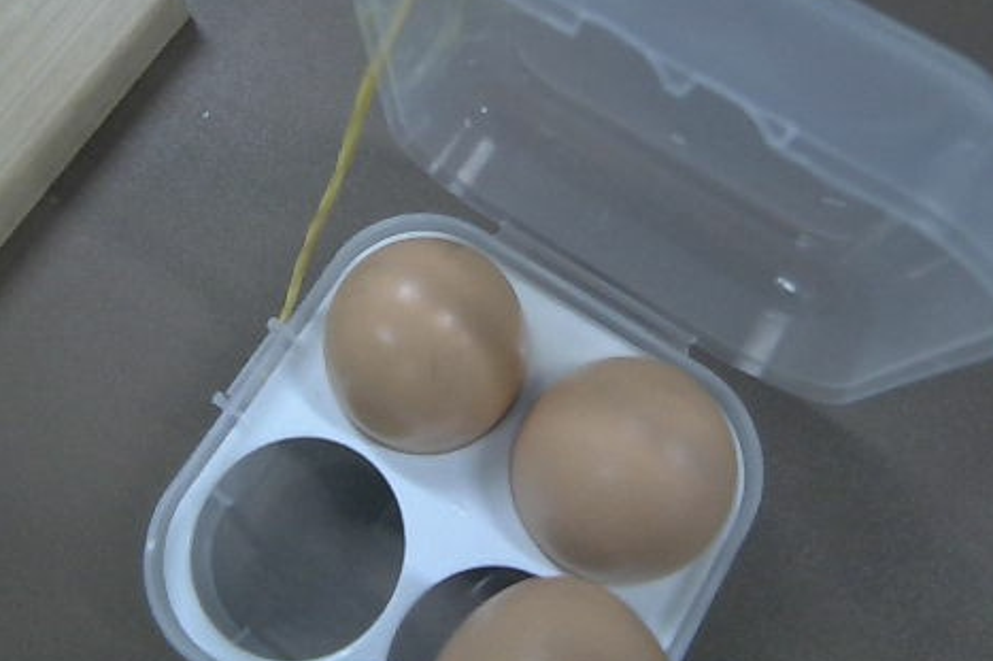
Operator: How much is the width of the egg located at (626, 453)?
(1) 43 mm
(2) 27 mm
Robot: 1
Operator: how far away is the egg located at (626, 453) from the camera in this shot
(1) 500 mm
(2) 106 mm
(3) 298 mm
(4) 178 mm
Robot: 4
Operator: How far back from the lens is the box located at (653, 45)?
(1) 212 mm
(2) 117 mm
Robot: 2
